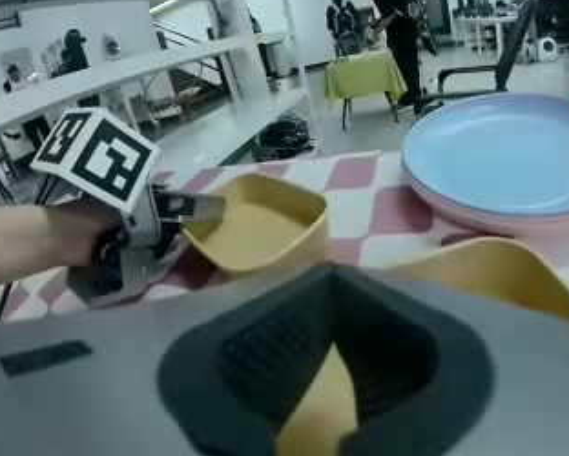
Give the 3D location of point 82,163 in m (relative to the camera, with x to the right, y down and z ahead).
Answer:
(-0.158, -0.039, 0.196)

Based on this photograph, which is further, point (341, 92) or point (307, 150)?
point (341, 92)

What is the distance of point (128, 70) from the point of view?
627 millimetres

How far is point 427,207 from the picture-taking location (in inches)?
10.74

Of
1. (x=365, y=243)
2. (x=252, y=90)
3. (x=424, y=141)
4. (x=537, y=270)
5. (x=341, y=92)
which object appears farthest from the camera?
(x=341, y=92)

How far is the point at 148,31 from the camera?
2983 millimetres

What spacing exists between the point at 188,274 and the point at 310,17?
5.34 m

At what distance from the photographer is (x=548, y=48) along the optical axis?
96.26 inches

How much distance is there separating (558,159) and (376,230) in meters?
0.23

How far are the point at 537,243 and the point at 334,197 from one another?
0.744 ft

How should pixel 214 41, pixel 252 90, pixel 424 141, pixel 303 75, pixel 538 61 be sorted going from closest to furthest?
pixel 424 141 → pixel 214 41 → pixel 303 75 → pixel 252 90 → pixel 538 61

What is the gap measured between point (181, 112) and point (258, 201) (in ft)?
12.58

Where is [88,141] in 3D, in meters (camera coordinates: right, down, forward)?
(-0.158, -0.057, 0.197)

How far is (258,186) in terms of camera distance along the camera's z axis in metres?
0.36

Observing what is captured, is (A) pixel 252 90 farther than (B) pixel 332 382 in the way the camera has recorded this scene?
Yes

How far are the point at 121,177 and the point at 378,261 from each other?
0.753 feet

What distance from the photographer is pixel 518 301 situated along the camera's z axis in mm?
141

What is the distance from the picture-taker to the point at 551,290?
11.0cm

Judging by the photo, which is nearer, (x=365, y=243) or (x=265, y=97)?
(x=365, y=243)

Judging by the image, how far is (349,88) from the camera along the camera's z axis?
2.18 meters

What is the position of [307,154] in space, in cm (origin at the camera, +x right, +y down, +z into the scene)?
(14.9, -50.3, 186.9)

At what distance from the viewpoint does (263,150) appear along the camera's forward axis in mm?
1826

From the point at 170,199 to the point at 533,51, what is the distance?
16.751 ft
